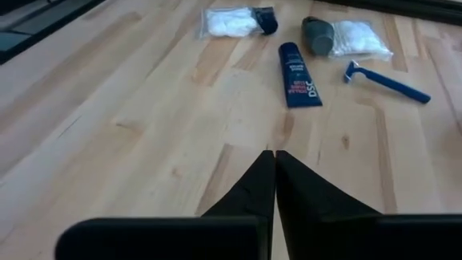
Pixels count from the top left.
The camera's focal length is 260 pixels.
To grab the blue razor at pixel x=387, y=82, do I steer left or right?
I'd say right.
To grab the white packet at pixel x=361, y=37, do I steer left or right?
I'd say right.
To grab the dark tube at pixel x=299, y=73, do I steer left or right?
I'd say right.
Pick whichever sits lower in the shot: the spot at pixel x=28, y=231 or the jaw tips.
The spot at pixel x=28, y=231 is lower in the shot.
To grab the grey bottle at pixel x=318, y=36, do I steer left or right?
I'd say right.
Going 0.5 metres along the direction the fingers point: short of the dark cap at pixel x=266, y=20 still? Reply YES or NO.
NO
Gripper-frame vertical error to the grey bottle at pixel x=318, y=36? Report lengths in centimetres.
The TCP, moving up or down in the gripper's own frame to center on the grey bottle at pixel x=318, y=36, needs to go 3.6 centimetres up.
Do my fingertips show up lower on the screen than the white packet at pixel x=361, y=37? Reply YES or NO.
YES.
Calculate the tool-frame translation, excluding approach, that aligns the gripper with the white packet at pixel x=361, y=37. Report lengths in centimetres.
Go 15.5 centimetres to the right and 3.4 centimetres up.
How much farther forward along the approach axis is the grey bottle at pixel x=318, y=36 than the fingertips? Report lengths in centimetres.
Approx. 29.7 centimetres.
